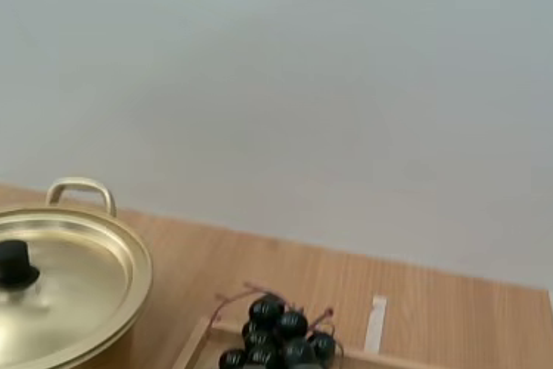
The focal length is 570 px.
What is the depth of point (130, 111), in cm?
50.9
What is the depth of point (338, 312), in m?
0.487
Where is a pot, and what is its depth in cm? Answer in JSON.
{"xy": [6, 312], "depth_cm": 33.8}
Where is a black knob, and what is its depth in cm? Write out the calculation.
Pixel: (15, 273)
Edge pixels: (10, 239), (17, 289)
Apparent size = sqrt((17 - 10)**2 + (289 - 239)**2) = 50 px
Actual size ~ 3.1 cm
Depth = focal length * actual size / apparent size = 570 * 3.1 / 50 = 35.3 cm
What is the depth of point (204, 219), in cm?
56.4
